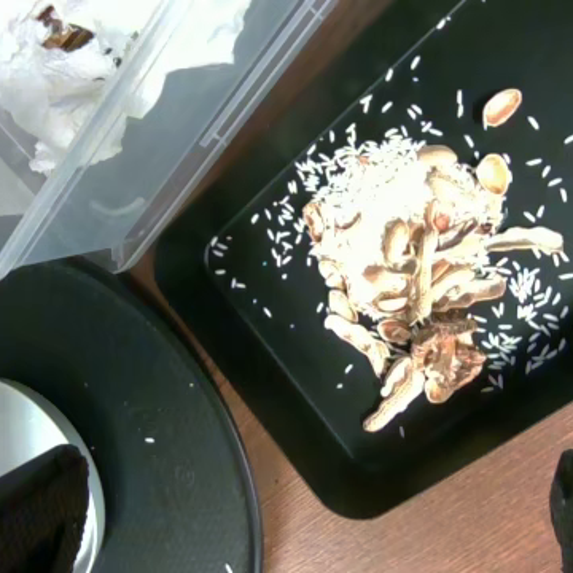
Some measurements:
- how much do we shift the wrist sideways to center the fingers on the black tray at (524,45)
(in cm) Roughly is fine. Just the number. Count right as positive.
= 10
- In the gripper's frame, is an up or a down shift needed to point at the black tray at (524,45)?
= up
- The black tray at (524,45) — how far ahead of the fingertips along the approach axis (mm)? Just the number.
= 197
